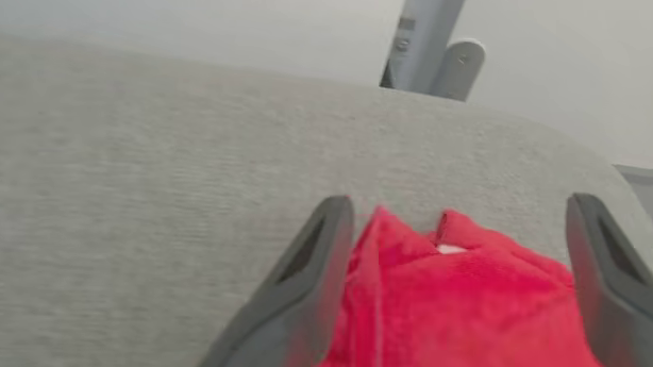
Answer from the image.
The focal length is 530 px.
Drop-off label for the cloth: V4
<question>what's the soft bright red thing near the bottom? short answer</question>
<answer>A piece of red cloth</answer>
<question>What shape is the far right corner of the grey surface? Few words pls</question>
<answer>Rounded, a smooth curve</answer>
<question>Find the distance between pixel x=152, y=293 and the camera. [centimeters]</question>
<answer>22.6cm.</answer>
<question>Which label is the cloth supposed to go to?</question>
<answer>The cloth should go to V4.</answer>
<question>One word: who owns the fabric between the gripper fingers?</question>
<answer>Unknown</answer>
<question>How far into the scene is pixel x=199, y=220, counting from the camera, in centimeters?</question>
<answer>24.9cm.</answer>
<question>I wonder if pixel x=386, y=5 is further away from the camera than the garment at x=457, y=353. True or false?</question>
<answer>True.</answer>
